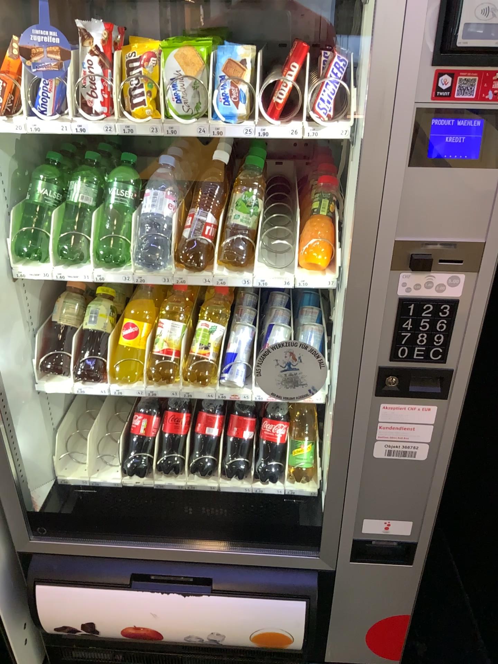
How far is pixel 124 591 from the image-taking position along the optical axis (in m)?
1.18

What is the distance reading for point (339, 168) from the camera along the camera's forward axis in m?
1.23

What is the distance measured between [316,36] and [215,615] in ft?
3.71

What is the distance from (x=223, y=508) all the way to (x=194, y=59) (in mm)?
1391

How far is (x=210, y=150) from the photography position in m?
1.10

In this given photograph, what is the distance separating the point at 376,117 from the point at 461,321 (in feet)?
1.16

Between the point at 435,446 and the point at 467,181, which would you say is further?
the point at 435,446

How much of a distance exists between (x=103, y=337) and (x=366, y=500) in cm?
66

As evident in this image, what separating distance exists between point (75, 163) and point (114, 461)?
0.71m

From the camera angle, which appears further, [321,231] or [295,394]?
[321,231]

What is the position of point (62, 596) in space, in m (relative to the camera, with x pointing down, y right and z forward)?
(0.58, -0.40, 1.19)

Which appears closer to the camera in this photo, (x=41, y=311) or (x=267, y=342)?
(x=267, y=342)

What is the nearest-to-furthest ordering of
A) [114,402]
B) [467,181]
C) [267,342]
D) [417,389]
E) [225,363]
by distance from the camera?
[467,181] < [417,389] < [267,342] < [225,363] < [114,402]

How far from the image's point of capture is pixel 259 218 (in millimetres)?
1093

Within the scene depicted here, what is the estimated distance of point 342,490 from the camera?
108 centimetres

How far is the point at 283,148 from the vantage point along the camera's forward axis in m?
1.48

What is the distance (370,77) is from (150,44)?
1.33 feet

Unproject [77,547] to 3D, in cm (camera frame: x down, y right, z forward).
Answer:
(48, -37, 120)

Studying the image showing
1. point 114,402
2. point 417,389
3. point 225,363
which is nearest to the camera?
point 417,389

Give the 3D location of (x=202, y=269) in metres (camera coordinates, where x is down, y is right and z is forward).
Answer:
(-0.11, -0.09, 1.08)

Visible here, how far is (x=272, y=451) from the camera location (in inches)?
53.9

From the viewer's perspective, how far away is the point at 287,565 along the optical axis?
1.18 m

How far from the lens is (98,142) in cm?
128
